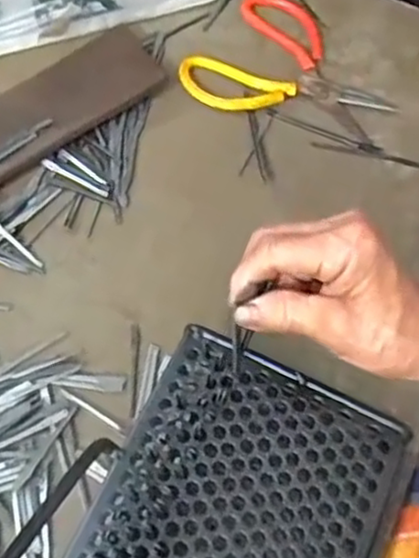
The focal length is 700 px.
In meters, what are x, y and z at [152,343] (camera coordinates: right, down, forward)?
(-0.042, 0.047, 0.512)

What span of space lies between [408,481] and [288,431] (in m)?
0.10

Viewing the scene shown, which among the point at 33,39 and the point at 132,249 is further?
the point at 33,39

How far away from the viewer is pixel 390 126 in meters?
0.61

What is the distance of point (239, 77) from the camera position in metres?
0.62

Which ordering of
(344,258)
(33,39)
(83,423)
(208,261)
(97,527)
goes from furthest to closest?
1. (33,39)
2. (208,261)
3. (83,423)
4. (97,527)
5. (344,258)

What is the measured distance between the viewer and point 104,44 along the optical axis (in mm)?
615

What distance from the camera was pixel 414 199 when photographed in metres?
0.57

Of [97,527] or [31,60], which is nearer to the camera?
[97,527]

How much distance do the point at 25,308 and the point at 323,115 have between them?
12.01 inches

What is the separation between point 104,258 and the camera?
0.55m

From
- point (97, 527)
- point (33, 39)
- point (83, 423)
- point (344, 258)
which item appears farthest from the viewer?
point (33, 39)

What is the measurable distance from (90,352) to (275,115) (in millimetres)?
267

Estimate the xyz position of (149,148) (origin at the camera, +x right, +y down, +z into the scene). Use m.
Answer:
(-0.052, -0.112, 0.589)

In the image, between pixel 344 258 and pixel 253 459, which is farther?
pixel 253 459

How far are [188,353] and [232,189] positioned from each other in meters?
0.19

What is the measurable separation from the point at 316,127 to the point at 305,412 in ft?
0.93

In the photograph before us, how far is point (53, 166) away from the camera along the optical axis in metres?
0.57

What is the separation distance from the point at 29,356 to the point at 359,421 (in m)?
0.23

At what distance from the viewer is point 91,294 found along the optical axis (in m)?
0.53

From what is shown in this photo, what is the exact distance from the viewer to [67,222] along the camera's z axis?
560 mm

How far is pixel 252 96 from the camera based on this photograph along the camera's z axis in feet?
2.01

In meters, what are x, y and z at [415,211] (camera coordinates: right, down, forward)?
(0.166, -0.055, 0.569)
